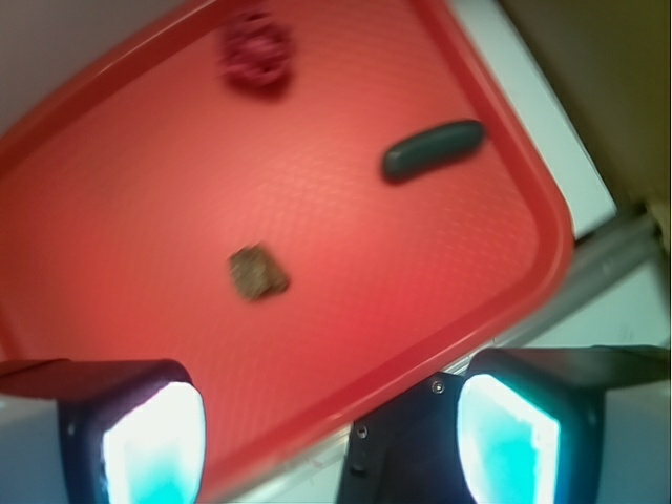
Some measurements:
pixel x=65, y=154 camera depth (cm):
21.1
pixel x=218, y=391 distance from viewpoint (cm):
21.2
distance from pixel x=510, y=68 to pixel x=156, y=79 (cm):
22.0
